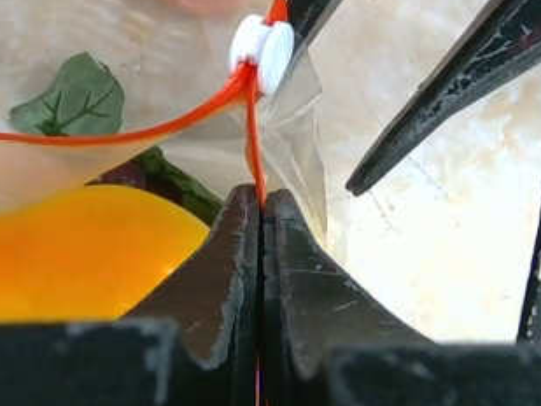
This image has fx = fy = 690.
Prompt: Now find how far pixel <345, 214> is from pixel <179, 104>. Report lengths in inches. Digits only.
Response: 4.6

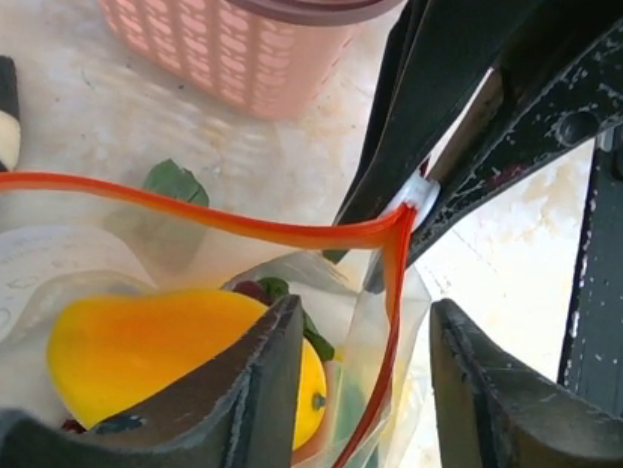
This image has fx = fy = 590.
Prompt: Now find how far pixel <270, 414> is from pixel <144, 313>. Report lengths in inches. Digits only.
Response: 5.5

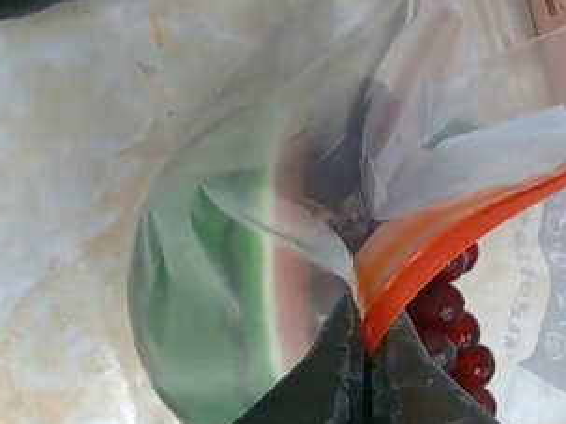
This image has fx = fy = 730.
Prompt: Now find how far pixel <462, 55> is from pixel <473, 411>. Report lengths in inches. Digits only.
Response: 13.6

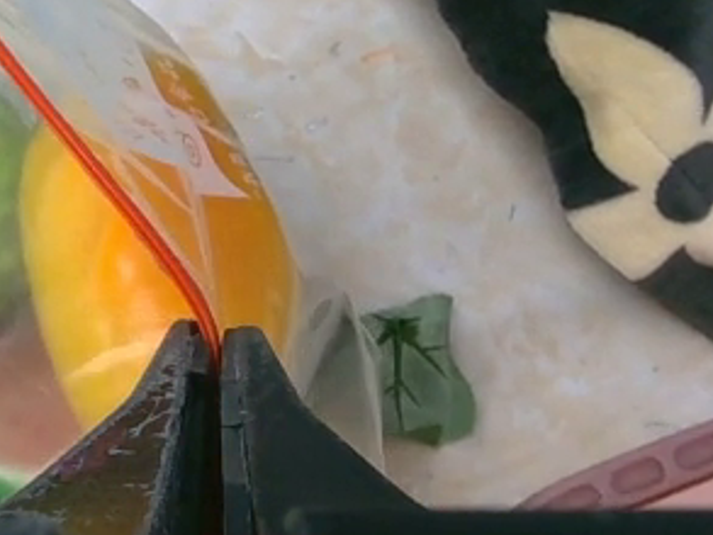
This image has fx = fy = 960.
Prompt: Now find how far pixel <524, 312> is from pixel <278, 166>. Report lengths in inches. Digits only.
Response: 4.7

